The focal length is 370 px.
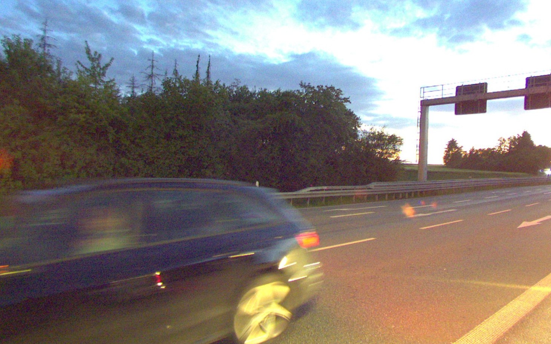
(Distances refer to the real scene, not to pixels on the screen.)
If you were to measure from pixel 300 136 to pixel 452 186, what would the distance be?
58.3 feet

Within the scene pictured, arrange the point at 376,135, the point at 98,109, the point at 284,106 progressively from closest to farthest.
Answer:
the point at 98,109 < the point at 284,106 < the point at 376,135

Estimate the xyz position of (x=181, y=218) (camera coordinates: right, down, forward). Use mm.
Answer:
(-1020, 481, 3940)

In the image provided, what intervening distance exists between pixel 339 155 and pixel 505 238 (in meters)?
18.5

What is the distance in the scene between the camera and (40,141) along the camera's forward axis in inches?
615

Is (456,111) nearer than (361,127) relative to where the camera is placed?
No

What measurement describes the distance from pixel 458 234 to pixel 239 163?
15358mm

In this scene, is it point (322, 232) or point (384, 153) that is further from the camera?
point (384, 153)

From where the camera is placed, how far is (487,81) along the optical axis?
28.3 meters

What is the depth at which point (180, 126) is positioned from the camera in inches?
765

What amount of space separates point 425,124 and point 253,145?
16530 millimetres

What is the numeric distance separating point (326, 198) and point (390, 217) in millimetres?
10789

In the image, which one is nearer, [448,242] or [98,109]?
[448,242]

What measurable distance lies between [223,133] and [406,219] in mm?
11526

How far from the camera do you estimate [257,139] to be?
22800 millimetres

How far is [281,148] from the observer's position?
24.3 m

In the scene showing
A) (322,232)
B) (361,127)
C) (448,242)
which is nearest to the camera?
(448,242)

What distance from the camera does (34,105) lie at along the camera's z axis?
17.8m

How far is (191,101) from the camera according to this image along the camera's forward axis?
1842 centimetres

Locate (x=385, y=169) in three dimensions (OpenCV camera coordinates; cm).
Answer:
(940, -18, 3216)

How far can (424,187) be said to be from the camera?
29543 mm

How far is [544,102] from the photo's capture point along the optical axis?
26.7m

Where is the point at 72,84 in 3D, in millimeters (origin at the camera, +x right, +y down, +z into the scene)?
(-9357, -3900, 16576)
